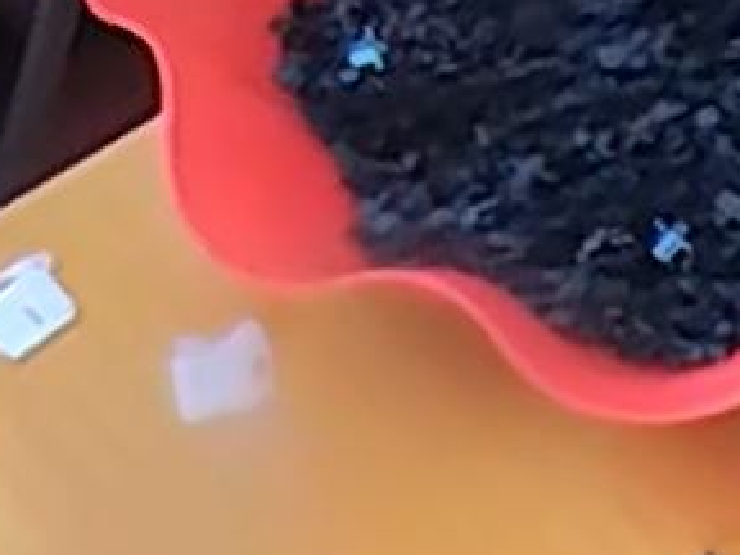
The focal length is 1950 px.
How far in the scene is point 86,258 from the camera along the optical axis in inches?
16.51

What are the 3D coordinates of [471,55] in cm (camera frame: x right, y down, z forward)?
(2.1, -4.6, 40.2)

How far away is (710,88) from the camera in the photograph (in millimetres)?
406

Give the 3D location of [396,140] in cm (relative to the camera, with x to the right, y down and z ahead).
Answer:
(0.5, -2.8, 39.4)

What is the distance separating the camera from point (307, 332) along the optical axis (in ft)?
1.333

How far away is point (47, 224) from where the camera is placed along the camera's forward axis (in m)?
0.424

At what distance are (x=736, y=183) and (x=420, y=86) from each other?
0.222 ft

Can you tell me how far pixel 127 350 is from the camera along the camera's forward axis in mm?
408

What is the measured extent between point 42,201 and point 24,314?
0.095 ft

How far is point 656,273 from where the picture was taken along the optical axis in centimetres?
39.0

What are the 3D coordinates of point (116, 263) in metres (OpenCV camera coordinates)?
(-0.052, -0.003, 0.416)

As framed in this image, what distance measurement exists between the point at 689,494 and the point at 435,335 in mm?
61

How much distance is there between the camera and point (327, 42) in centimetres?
41.0

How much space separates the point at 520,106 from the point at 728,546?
3.86 inches

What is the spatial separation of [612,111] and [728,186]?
0.028 meters

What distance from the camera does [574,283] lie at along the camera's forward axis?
1.263ft

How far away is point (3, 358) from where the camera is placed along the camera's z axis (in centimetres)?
41.0
